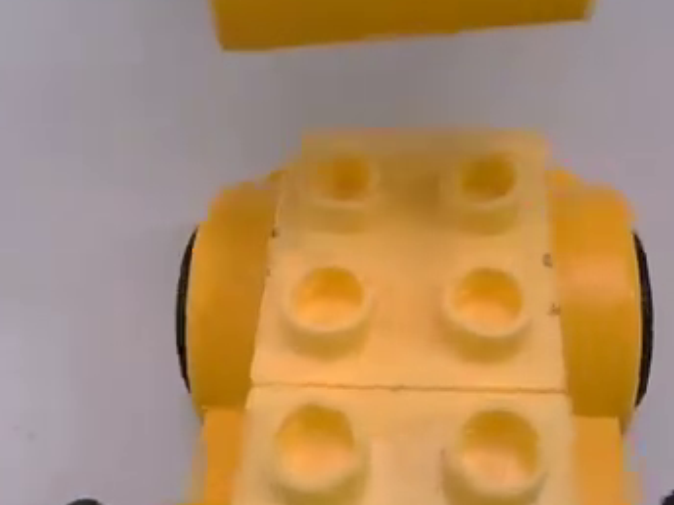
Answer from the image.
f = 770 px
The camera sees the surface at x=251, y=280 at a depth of 93mm.
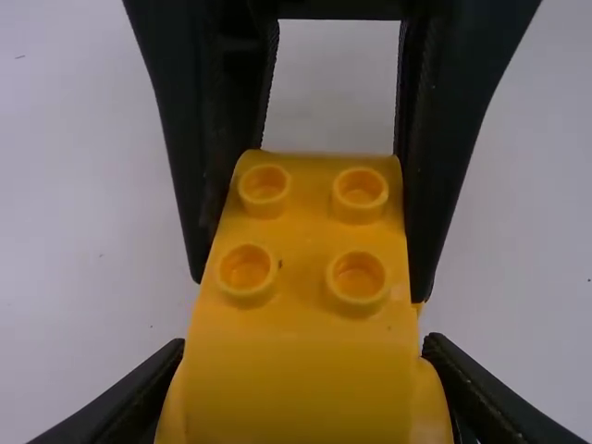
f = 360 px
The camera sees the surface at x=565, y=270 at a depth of 118mm.
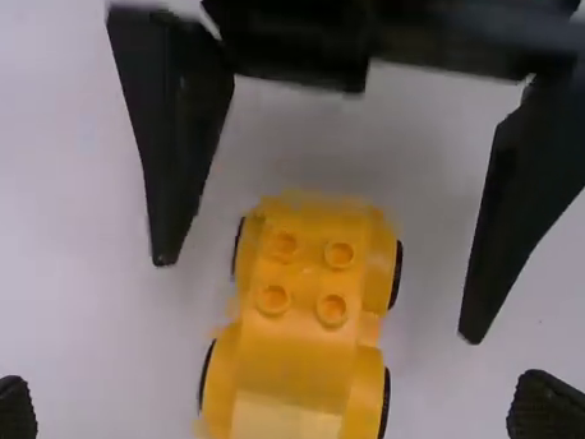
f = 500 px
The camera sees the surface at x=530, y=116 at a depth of 141mm.
